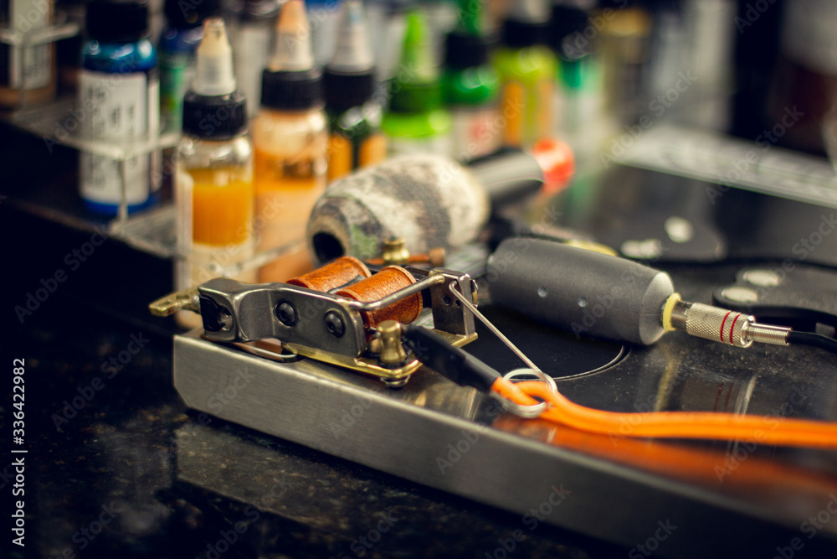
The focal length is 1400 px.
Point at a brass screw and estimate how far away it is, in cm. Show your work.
Location: (404, 256)
Edges: (368, 259), (444, 257)
Span in pixels = √((444 - 368)² + (259 - 257)²) = 76 px
Real span ≈ 3.1 cm
Depth = focal length · real span / span in pixels = 1400 · 3.1 / 76 = 57.1 cm
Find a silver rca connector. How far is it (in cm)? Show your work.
Location: (720, 323)
Edges: (663, 310), (787, 340)
Span in pixels = √((787 - 663)² + (340 - 310)²) = 128 px
Real span ≈ 5.0 cm
Depth = focal length · real span / span in pixels = 1400 · 5.0 / 128 = 54.7 cm
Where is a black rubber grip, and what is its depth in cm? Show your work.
Location: (579, 289)
Edges: (489, 266), (661, 311)
Span in pixels = √((661 - 489)² + (311 - 266)²) = 178 px
Real span ≈ 7.2 cm
Depth = focal length · real span / span in pixels = 1400 · 7.2 / 178 = 56.6 cm
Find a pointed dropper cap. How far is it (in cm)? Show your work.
Location: (214, 89)
Edges: (213, 18), (214, 139)
Span in pixels = √((214 - 213)² + (139 - 18)²) = 121 px
Real span ≈ 5.2 cm
Depth = focal length · real span / span in pixels = 1400 · 5.2 / 121 = 60.2 cm
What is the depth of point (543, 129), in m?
0.851
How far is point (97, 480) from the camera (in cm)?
52.7
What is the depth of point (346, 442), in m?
0.525
